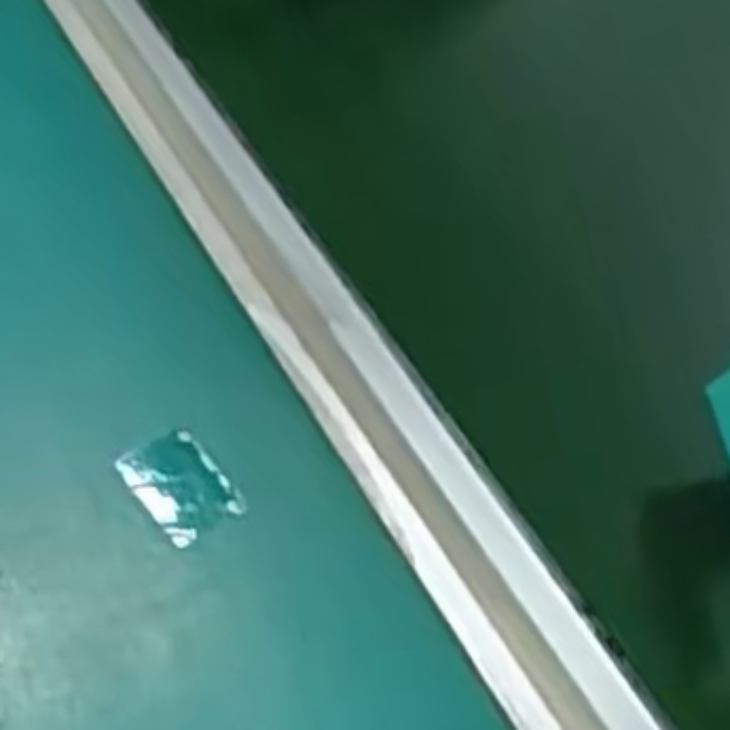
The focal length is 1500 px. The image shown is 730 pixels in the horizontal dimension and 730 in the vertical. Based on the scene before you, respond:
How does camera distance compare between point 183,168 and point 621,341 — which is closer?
point 183,168

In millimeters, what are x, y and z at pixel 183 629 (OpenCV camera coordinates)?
(-52, 75, 425)

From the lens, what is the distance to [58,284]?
53.6 cm

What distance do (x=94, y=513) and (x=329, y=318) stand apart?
0.11 meters

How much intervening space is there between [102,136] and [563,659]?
0.28 meters

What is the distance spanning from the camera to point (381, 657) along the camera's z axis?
1.372 feet

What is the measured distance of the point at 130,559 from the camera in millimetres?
435

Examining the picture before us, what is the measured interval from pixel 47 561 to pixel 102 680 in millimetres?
43

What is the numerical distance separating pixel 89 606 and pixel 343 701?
7.8 cm

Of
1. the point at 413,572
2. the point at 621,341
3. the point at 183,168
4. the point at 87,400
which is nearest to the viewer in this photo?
the point at 413,572

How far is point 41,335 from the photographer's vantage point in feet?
1.71

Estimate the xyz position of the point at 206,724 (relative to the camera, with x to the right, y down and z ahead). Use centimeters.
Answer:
(-4.3, 9.7, 40.4)

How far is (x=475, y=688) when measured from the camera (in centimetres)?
41.1

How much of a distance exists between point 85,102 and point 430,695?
0.30 meters

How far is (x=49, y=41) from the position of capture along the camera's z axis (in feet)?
2.00

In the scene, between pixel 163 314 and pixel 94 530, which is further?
pixel 163 314

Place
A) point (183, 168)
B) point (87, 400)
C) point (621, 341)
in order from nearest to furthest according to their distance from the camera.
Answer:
point (87, 400), point (183, 168), point (621, 341)

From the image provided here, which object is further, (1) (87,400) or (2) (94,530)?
(1) (87,400)

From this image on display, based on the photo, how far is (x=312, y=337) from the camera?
1.678ft

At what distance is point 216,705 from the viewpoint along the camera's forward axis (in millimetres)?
408

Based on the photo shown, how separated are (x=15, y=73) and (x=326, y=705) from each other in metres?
0.32

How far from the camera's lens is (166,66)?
23.14 inches

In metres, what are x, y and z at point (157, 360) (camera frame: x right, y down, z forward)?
(-0.069, -0.001, 0.498)
